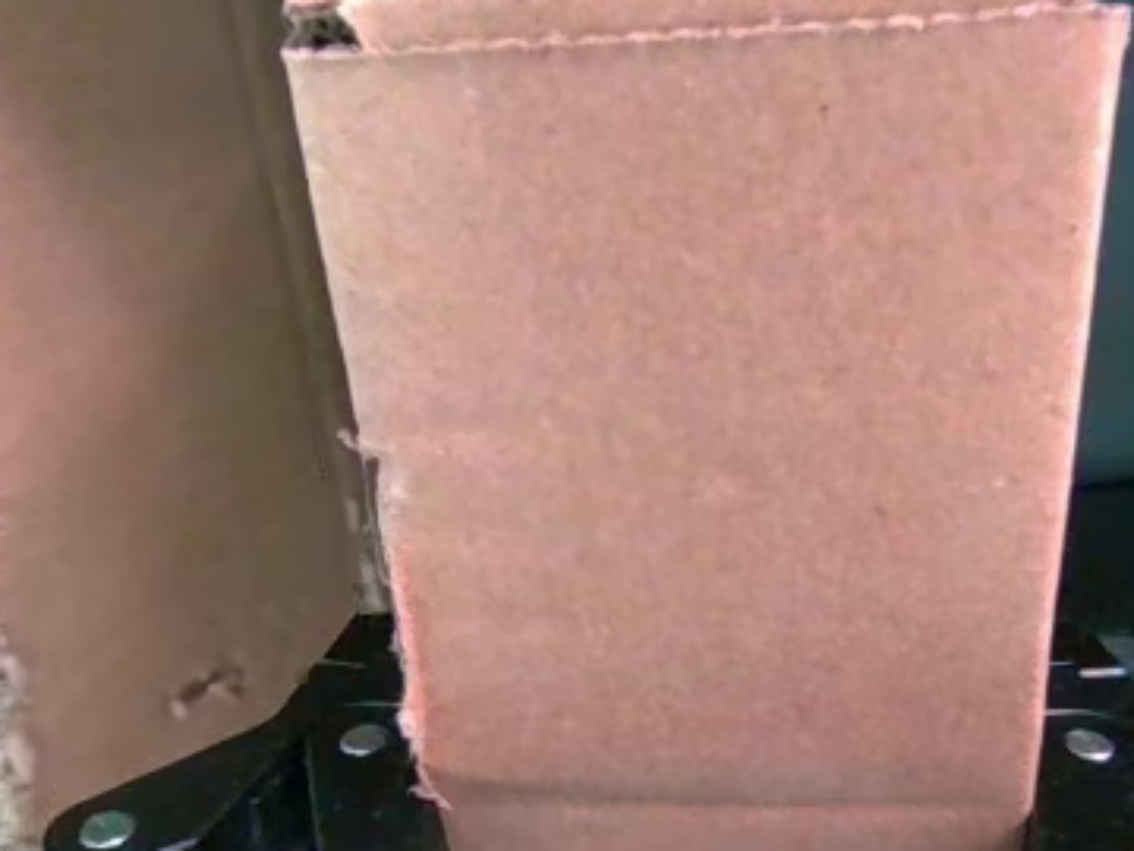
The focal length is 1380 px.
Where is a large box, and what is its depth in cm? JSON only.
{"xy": [770, 225], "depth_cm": 9.5}
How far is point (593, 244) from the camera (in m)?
0.096
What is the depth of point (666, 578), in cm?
10.9
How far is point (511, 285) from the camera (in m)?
0.098
